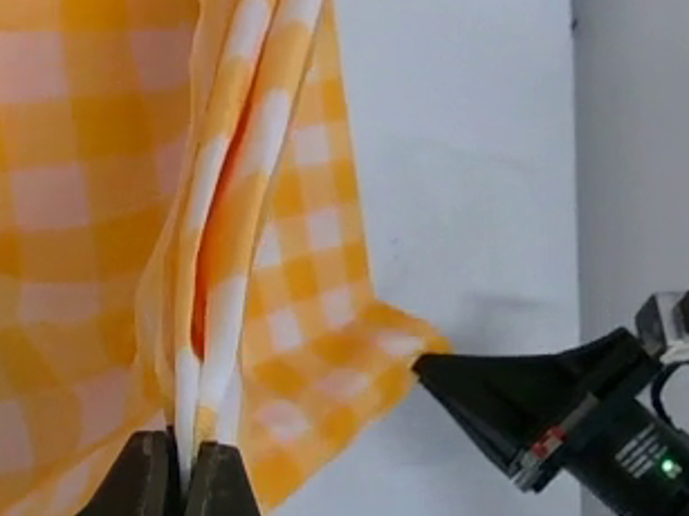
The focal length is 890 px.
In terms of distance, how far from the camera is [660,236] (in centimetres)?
89.0

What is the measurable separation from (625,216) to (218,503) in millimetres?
855

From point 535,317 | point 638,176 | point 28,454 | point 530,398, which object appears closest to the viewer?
point 28,454

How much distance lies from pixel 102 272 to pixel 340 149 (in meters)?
0.234

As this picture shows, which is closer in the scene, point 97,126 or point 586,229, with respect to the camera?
point 97,126

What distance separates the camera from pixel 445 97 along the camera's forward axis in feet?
2.265

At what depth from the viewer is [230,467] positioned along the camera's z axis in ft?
0.410

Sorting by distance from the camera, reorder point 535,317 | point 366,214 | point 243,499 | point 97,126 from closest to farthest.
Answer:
point 243,499 → point 97,126 → point 366,214 → point 535,317

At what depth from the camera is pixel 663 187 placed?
89.2 cm

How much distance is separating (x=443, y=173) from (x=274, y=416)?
283 mm

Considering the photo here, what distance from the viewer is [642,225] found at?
0.900m

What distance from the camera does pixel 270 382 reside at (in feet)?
1.597

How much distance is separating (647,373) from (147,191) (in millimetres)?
302

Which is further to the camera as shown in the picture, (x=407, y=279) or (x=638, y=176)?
(x=638, y=176)

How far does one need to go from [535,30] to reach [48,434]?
625 mm

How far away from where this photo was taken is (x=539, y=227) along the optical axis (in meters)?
0.808

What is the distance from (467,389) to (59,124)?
0.952 feet

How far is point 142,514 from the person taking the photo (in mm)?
102

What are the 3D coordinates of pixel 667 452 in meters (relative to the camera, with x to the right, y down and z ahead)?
(0.174, 0.107, 0.498)

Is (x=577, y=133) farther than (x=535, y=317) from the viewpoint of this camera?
Yes

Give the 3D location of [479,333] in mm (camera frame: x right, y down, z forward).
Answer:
(104, 60, 715)

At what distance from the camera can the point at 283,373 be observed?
0.497 meters

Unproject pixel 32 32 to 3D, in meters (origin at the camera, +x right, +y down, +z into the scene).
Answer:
(-0.123, -0.089, 0.346)
